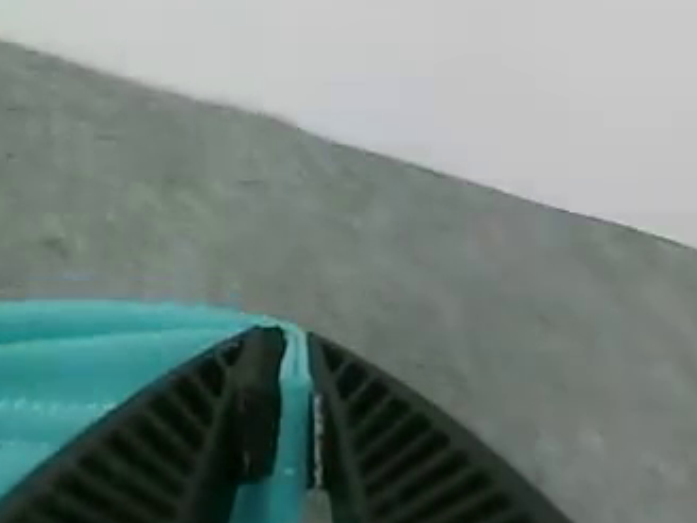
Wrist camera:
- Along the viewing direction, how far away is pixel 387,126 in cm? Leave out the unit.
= 46.2
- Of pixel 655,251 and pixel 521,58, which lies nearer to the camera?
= pixel 521,58
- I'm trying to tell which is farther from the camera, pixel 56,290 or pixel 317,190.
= pixel 317,190
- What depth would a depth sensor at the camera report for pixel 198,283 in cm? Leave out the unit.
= 38.9
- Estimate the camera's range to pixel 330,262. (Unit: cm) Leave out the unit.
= 42.0
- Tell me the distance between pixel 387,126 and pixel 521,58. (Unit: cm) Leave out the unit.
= 7.5
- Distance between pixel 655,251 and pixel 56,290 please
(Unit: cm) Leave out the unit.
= 30.4
